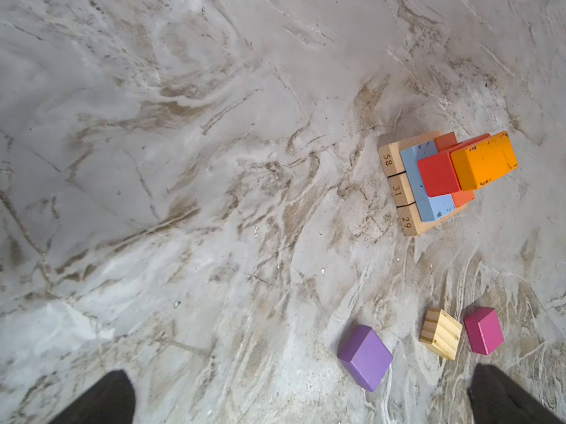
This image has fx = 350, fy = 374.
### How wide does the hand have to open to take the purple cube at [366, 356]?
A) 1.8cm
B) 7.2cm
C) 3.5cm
C

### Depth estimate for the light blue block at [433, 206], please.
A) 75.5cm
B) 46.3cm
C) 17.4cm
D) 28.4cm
D

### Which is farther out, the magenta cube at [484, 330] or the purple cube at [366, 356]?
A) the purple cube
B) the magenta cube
B

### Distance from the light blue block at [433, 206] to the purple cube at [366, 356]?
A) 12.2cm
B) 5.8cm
A

